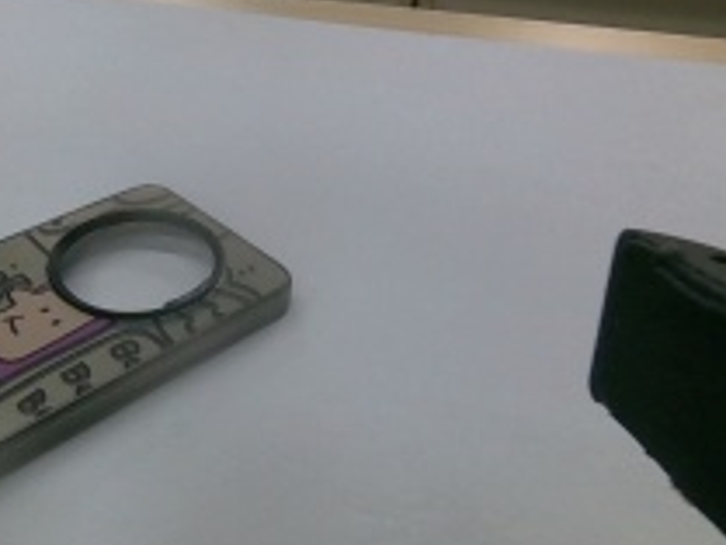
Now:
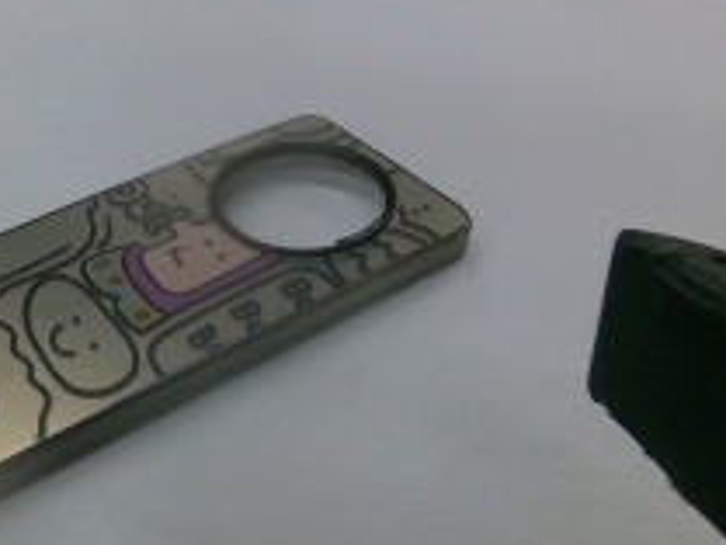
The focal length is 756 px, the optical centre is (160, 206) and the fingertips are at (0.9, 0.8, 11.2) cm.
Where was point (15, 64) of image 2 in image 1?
out of view
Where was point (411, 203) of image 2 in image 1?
[238, 264]
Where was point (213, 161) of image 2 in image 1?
[55, 230]
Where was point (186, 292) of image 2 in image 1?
[20, 359]
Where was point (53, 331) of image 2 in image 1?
out of view
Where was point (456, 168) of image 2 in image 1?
[286, 232]
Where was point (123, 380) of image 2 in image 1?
out of view
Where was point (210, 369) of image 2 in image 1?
[36, 434]
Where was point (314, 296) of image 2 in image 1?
[142, 357]
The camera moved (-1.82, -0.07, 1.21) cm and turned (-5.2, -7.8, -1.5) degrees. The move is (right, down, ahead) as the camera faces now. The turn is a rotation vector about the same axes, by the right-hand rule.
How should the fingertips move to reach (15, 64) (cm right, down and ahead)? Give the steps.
Same point in image 1: out of view, so can't triangulate
Depth ≈ 35.1 cm
Right of the camera = (x - centre x) · depth / focal length = (15 - 160) · 35.1 / 756 = -6.7 cm
Down from the camera = (y - centre y) · depth / focal length = (64 - 206) · 35.1 / 756 = -6.6 cm
Offset = (right, down, depth) - fingertips = (-6.7, -6.6, 35.1) - (0.9, 0.8, 11.2) = (-7.6, -7.4, 23.9) cm
Between the fingers? no
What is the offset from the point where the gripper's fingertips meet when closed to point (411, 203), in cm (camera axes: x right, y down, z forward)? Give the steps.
Same point in image 1: (238, 264)
Lens distortion: small
With the camera's turn undone = (238, 264) rotated by (5.2, 7.8, 1.5) degrees = (343, 199)
Disparity in x = 343 - 411 = -68 px
Pixels from centre = 343 - 160 = 183 px
Depth = (focal length · move right - pixels from centre · move ahead) / disparity = (756 · (-1.82) - 183 · 1.21) / (-68) = (-1375.92 - 221.43) / (-68) = -1597.35 / (-68) = 23.5 cm
Right of the camera = (x - centre x) · depth / focal length = (411 - 160) · 23.5 / 756 = 7.8 cm
Down from the camera = (y - centre y) · depth / focal length = (203 - 206) · 23.5 / 756 = -0.1 cm
Offset = (right, down, depth) - fingertips = (7.8, -0.1, 23.5) - (0.9, 0.8, 11.2) = (6.9, -0.9, 12.3) cm
Between the fingers? no
